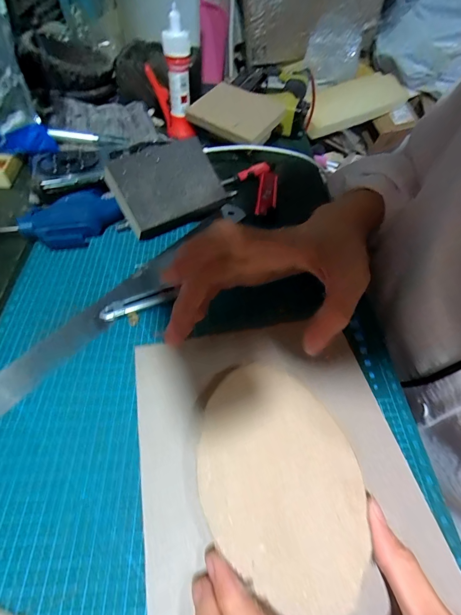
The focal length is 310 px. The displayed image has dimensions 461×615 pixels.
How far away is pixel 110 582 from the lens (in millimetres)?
157

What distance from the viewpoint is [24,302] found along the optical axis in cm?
25.0

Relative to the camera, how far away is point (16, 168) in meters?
0.34

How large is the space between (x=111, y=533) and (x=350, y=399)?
16.4cm

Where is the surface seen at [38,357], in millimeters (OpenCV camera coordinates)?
(-136, 35, 222)

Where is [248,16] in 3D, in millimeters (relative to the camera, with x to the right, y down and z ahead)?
(68, -1088, 1172)

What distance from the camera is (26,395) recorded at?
207mm

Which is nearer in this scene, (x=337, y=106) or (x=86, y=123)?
(x=86, y=123)

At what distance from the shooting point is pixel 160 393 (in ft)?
0.69

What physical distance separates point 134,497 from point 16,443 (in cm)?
8.0

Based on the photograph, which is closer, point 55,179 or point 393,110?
point 55,179

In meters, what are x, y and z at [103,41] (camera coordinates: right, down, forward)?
(-0.413, -0.864, 1.020)

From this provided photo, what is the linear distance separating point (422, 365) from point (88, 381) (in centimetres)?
24.2

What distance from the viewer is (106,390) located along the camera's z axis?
21.3cm

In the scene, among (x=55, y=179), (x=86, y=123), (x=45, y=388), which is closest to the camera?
(x=45, y=388)

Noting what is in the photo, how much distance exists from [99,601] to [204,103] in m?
0.49

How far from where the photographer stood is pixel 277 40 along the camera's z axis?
1.22 m

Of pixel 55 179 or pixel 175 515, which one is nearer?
pixel 175 515

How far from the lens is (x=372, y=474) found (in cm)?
19.0

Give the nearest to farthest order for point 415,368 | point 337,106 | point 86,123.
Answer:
point 415,368 < point 86,123 < point 337,106

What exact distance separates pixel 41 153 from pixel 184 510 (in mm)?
375

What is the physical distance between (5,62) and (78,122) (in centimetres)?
11.9

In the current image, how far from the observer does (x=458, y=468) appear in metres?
0.21
